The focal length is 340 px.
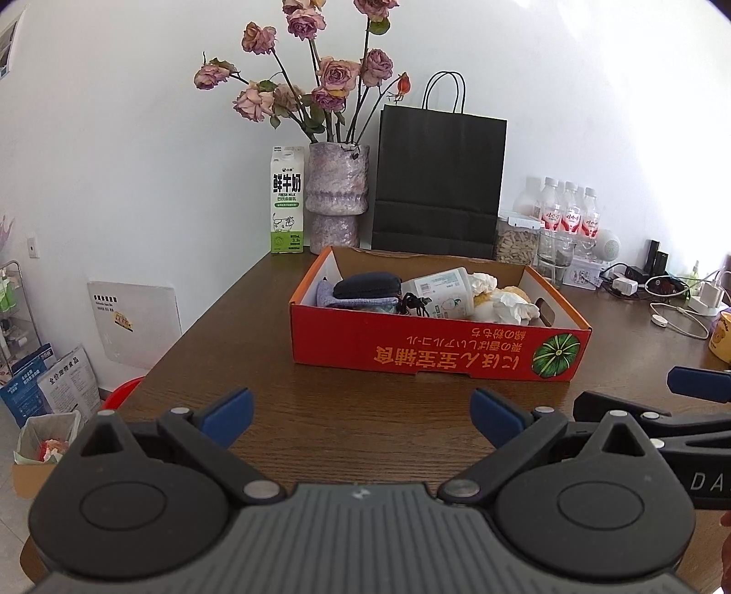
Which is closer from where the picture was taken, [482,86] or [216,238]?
[482,86]

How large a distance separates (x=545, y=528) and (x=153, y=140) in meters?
1.040

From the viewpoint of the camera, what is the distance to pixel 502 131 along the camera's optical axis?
1.866 feet

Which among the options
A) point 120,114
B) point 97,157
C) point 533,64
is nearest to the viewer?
point 533,64

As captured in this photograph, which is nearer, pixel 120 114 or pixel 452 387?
pixel 452 387

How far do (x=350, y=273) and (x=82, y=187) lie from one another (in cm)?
99.4

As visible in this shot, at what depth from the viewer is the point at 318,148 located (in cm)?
62.1

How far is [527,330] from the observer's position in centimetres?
31.5

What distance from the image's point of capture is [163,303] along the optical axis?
0.924 meters

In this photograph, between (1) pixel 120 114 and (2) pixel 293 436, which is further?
(1) pixel 120 114

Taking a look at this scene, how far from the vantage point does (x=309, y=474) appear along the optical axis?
232 mm

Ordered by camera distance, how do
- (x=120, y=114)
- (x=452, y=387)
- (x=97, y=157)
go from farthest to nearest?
(x=97, y=157) > (x=120, y=114) > (x=452, y=387)

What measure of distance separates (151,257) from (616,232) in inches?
52.34

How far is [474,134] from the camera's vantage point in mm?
590

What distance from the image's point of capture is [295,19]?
0.388 meters

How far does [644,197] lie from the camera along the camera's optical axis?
67.2cm

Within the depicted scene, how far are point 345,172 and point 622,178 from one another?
0.732 m

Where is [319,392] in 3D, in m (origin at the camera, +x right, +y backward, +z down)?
(-0.041, -0.321, 0.084)

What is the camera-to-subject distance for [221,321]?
43.8cm

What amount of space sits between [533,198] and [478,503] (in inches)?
32.76

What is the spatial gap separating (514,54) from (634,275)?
65.1 centimetres

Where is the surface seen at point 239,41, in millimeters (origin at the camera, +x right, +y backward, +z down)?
(-304, -616, -654)

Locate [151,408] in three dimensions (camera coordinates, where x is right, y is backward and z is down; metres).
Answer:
(-0.201, -0.271, 0.098)
